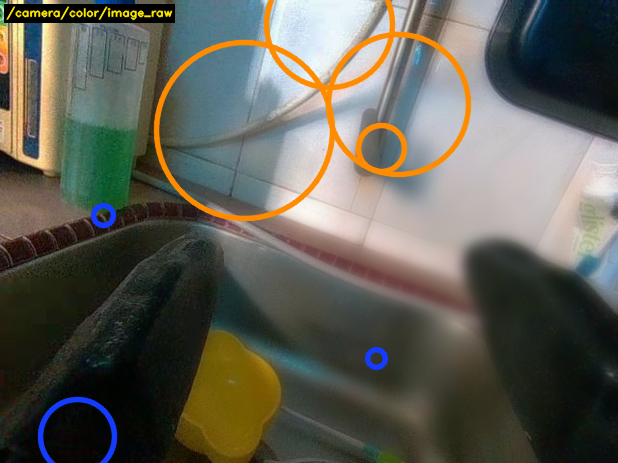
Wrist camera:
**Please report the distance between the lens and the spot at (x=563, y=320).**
2.6 inches

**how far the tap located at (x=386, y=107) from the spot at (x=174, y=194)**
10.6 inches

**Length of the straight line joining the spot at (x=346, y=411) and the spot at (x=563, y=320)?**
15.9 inches

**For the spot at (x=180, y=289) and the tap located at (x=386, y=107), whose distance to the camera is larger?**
The tap located at (x=386, y=107)

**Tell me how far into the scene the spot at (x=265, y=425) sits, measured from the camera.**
13.5 inches

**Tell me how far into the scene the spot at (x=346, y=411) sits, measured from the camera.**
16.8 inches

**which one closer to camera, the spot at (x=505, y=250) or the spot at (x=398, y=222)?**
The spot at (x=505, y=250)

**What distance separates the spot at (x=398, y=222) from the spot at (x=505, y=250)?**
16.0 inches

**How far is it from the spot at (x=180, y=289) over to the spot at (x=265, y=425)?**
12.5 inches

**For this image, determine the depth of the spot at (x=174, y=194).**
18.5 inches

